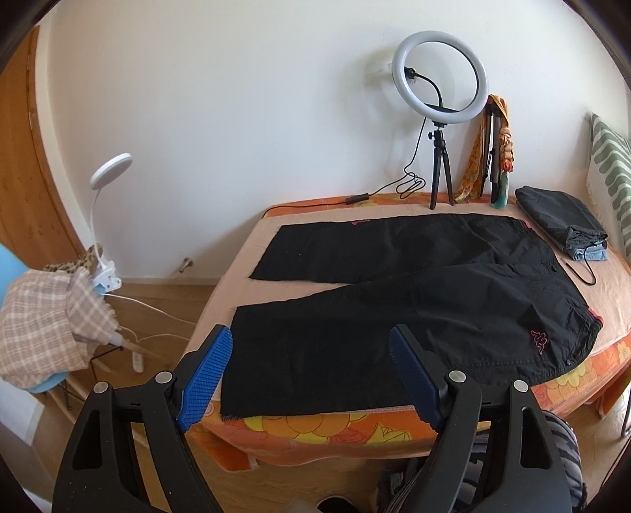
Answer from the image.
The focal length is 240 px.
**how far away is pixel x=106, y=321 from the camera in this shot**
39.0 centimeters

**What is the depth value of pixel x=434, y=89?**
46.7 centimeters

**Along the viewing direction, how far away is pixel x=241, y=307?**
40.5 centimeters

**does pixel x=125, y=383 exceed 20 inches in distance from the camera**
yes

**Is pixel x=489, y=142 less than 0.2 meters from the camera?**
no

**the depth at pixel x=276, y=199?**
75.5 centimeters

